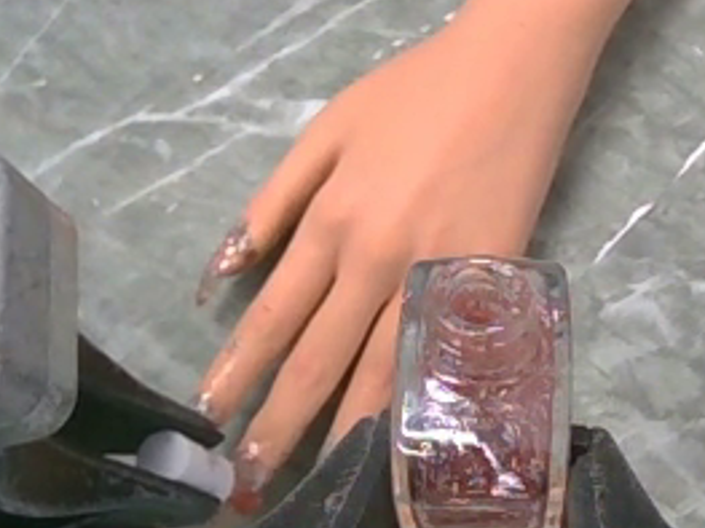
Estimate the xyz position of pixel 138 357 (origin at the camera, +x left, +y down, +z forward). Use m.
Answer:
(0.072, 0.032, 0.414)

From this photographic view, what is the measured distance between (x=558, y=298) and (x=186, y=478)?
0.673ft

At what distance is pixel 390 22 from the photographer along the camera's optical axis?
0.425 m

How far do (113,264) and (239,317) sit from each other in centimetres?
5.3

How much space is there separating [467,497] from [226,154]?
1.018 feet

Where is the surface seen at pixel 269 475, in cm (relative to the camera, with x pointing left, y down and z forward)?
(2.5, 6.7, 37.3)

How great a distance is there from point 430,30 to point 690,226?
119mm

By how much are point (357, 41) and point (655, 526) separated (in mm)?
340

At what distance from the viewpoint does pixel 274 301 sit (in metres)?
0.378

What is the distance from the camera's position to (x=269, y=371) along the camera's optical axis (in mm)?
381

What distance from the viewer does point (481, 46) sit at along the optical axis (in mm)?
370

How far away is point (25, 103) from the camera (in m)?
0.458

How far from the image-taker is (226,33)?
1.451 feet

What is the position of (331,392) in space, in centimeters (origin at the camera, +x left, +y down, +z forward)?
(0.6, 4.1, 37.8)

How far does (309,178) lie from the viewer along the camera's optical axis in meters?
0.392

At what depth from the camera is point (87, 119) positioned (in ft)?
1.470

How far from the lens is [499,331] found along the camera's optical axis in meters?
0.133

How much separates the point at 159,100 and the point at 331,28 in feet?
0.223
